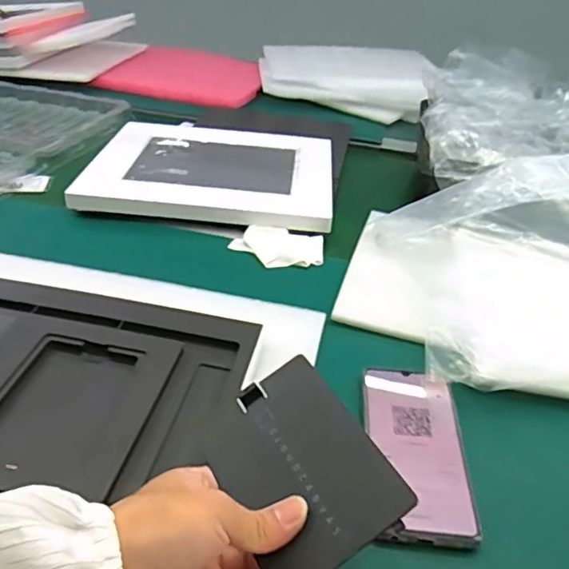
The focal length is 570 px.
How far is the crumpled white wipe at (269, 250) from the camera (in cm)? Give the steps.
Opposite edges: (227, 245), (323, 255)
Real size ≈ 10.6 cm
Size in the image = sqrt((323 - 227)^2 + (255 - 245)^2) = 97 px
Distance = focal length * real size / size in the image = 570 * 10.6 / 97 = 62.3 cm
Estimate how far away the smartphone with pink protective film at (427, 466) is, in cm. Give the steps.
Opposite edges: (409, 371), (430, 543)
Real size ≈ 12.5 cm
Size in the image = sqrt((430 - 409)^2 + (543 - 371)^2) = 173 px
Distance = focal length * real size / size in the image = 570 * 12.5 / 173 = 41.2 cm
